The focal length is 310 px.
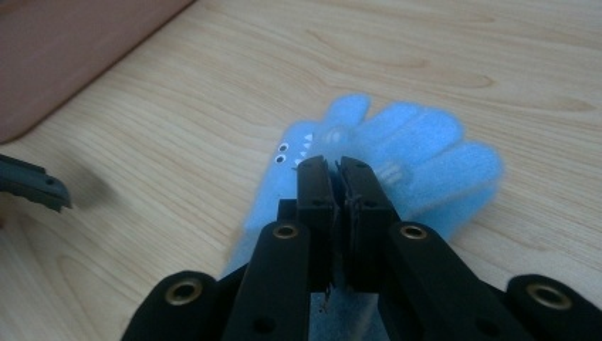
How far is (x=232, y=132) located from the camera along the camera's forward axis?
20.0 cm

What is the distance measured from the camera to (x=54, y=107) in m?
0.237

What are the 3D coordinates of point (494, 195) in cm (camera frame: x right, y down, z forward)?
(9.5, 1.2, 15.0)

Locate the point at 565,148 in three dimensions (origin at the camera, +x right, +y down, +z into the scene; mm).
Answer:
(137, -11, 158)

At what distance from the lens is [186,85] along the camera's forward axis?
9.18 inches

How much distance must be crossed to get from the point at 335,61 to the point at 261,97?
0.060m

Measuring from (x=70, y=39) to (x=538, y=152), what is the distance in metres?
0.313

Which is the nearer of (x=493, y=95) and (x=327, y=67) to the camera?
(x=493, y=95)

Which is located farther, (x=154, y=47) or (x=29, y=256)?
(x=154, y=47)

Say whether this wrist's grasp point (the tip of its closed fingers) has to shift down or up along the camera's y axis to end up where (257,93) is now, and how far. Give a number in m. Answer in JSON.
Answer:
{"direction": "up", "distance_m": 0.061}

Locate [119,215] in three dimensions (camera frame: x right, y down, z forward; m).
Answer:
(-0.105, 0.026, 0.179)

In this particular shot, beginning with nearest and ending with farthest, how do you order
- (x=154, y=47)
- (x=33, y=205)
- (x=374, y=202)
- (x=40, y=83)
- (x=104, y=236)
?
(x=374, y=202)
(x=104, y=236)
(x=33, y=205)
(x=40, y=83)
(x=154, y=47)

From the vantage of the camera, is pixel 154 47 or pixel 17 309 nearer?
pixel 17 309

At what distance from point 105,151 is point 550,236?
258 millimetres

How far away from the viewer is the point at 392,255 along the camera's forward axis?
0.067 metres

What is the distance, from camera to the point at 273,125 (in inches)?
7.79

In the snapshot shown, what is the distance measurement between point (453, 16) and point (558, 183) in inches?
5.79

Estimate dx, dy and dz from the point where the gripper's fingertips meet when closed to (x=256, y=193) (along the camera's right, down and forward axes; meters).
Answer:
(-0.033, 0.007, 0.060)

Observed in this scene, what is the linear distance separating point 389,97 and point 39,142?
0.251 metres

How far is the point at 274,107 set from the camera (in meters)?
0.207

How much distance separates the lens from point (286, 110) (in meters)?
0.204

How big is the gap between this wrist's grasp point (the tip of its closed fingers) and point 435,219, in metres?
0.046

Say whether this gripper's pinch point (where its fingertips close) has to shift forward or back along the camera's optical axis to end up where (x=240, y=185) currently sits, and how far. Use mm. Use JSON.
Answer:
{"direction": "forward", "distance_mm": 65}

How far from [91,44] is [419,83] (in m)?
0.247

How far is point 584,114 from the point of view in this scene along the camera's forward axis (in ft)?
0.548

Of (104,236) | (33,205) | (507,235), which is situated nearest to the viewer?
(507,235)

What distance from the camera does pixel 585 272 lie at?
0.419 feet
